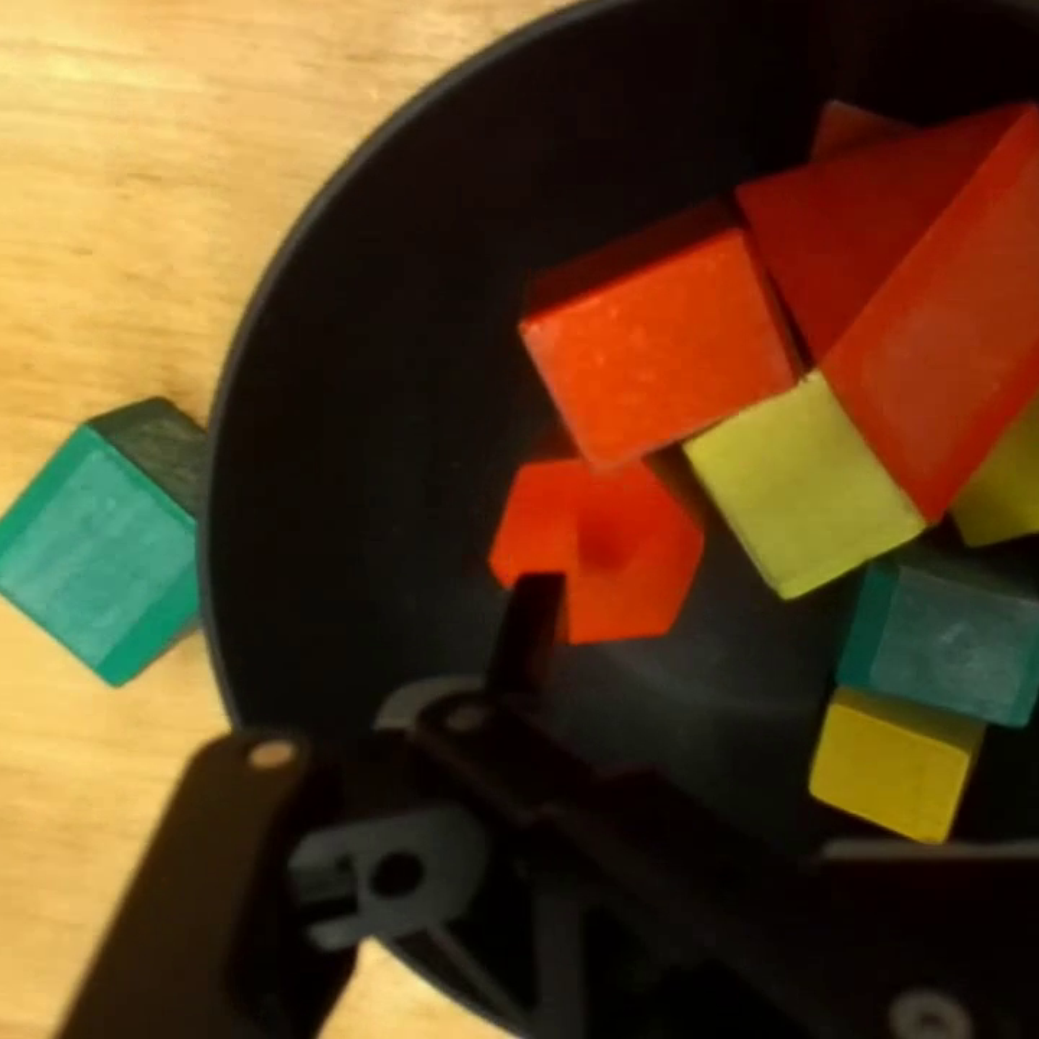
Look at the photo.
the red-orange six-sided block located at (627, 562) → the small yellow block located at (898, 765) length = 6.2 cm.
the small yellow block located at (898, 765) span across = 2.7 cm.
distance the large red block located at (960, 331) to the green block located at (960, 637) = 5.9 cm.
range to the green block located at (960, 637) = 18.6 cm.
